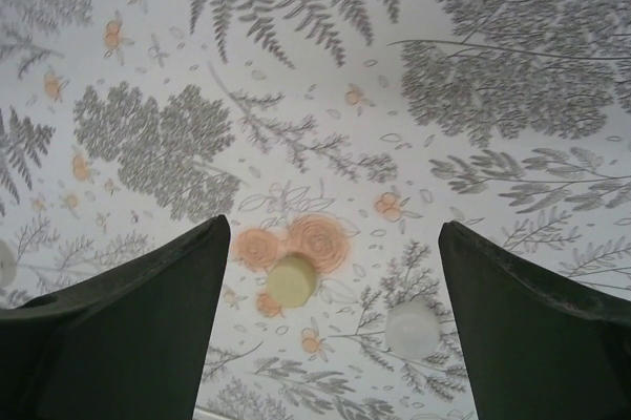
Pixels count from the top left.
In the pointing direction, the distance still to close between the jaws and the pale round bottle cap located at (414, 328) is 5 millimeters.
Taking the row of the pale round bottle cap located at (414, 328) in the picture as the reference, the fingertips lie above it.
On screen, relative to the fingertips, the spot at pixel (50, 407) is lower.
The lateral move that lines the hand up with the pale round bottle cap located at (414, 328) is 46 millimeters to the right.
